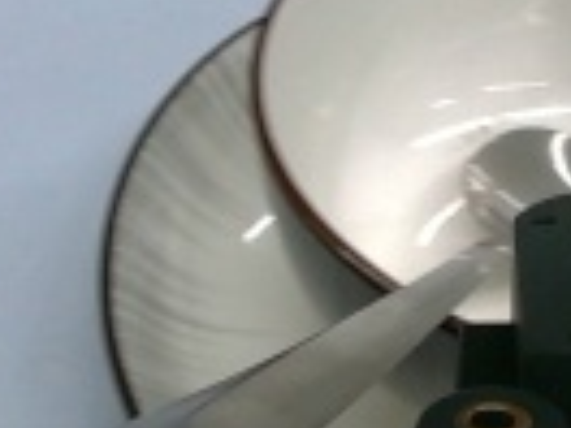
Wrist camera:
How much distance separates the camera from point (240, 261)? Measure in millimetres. about 194 mm
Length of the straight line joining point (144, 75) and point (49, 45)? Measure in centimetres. about 2.8 cm
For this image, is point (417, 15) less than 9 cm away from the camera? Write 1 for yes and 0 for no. 0
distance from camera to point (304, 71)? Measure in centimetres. about 16.2 cm
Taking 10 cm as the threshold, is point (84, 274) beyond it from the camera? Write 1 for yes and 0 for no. 1
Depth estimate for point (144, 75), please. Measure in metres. about 0.259 m
